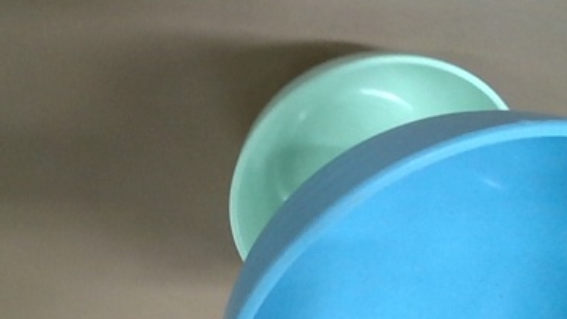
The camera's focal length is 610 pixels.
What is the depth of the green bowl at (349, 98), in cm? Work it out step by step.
Real size ≈ 11.4 cm
Edges: (231, 189), (452, 64)
Apparent size = √((452 - 231)² + (189 - 64)²) = 254 px
Depth = focal length × real size / apparent size = 610 × 11.4 / 254 = 27.4 cm
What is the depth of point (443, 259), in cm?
17.8
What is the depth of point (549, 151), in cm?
15.2
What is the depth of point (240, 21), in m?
0.29
